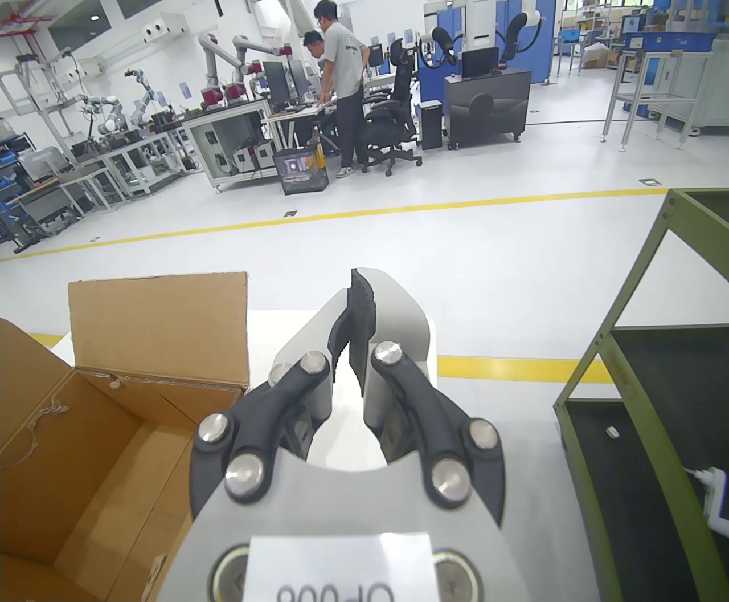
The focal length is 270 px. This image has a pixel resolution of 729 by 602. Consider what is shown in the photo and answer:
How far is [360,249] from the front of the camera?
183.1 cm

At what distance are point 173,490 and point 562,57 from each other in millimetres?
7339

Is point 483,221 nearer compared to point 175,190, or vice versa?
point 483,221

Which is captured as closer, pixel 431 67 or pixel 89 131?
pixel 431 67

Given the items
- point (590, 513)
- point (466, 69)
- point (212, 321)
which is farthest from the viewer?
point (466, 69)

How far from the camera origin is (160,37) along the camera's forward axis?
4279 millimetres

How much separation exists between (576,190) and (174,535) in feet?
8.63

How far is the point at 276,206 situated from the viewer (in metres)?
2.71

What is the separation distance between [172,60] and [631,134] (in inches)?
269.99

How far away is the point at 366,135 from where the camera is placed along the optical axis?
8.971 feet

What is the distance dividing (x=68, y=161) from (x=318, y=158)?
406.7cm

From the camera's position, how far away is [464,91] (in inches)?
102.04

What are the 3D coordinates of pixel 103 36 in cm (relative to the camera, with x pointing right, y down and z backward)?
(-454.9, -463.1, -431.2)

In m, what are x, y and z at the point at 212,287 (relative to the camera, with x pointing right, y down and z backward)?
(-0.152, -0.004, -0.288)

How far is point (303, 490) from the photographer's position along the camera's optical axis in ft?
0.18

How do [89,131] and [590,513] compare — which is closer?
[590,513]

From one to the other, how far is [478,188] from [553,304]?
1.33m

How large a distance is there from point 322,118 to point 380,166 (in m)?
0.80

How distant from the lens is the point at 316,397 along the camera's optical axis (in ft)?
0.28

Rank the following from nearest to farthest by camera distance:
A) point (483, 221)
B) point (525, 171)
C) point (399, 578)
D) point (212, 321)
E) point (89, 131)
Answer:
point (399, 578) < point (212, 321) < point (483, 221) < point (525, 171) < point (89, 131)

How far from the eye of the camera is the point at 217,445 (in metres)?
0.07

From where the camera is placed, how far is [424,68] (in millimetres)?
3099

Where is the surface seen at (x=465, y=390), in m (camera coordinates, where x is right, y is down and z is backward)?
(0.405, 0.366, -0.991)
